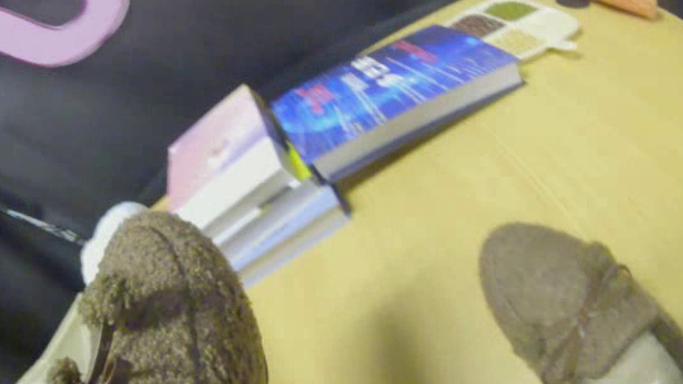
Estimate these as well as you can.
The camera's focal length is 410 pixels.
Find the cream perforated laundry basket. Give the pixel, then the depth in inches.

I can't see the cream perforated laundry basket here.

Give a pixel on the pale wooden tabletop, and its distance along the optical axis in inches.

(562, 212), 12.2 inches

